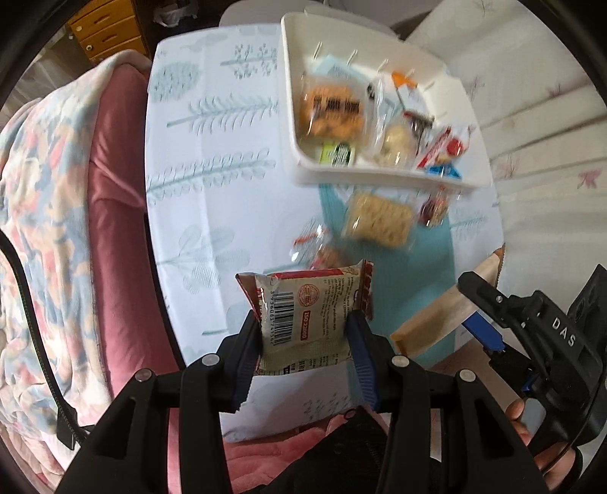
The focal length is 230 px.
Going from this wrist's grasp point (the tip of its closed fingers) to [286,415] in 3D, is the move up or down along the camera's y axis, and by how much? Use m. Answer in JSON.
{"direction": "down", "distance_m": 0.189}

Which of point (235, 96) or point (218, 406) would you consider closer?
point (218, 406)

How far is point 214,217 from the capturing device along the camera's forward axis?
0.833 ft

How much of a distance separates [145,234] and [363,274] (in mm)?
561

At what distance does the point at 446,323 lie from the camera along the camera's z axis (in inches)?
6.14

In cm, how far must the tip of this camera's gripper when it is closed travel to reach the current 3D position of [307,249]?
15.8

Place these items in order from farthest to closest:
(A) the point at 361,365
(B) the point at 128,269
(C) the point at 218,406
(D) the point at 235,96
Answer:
(B) the point at 128,269
(D) the point at 235,96
(A) the point at 361,365
(C) the point at 218,406

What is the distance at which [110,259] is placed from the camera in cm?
35.0

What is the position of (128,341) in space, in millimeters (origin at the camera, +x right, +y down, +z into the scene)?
(-356, 169, 359)

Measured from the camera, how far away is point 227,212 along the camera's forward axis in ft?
0.844

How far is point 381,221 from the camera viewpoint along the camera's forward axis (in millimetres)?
274

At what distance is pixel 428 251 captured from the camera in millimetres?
330

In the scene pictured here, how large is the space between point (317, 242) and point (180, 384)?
0.235 meters

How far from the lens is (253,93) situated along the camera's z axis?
259 millimetres

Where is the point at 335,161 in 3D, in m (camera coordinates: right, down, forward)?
(0.040, -0.117, 0.268)

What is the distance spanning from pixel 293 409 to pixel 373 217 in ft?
0.917

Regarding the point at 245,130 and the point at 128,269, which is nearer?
the point at 245,130

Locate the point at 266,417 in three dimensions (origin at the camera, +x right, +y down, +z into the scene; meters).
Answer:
(-0.050, 0.223, 0.271)

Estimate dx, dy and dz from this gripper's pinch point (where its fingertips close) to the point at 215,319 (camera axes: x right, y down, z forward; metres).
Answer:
(-0.102, 0.038, 0.125)

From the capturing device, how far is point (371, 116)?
0.229 meters

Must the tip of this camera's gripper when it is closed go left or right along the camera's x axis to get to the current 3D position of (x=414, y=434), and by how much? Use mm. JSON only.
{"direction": "right", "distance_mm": 30}

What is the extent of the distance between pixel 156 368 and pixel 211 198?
419 millimetres

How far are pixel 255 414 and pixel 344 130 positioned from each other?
38.1 centimetres

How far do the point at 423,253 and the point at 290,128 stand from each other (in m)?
0.267

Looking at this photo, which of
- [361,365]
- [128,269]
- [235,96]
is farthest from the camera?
[128,269]

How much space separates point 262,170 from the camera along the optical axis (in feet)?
0.873

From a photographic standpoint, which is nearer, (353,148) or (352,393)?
(353,148)
